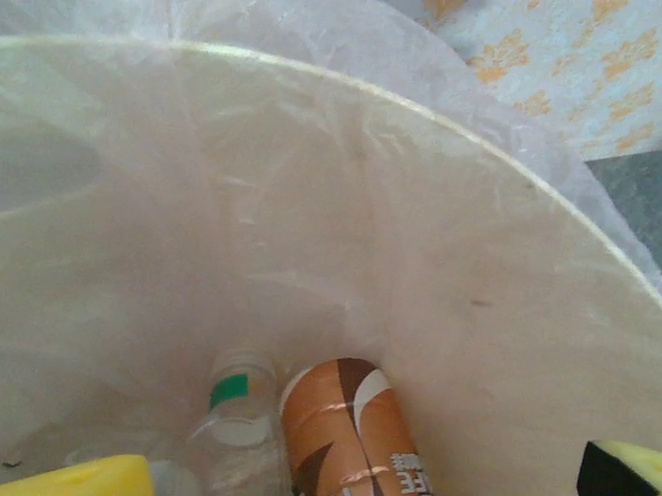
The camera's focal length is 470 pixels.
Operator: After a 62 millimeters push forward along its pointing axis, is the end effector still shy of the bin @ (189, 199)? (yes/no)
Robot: yes
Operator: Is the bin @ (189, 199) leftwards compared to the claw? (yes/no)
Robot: yes
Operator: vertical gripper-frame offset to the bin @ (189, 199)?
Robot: up: 32 millimeters
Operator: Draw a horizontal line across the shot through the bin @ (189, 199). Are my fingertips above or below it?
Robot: below
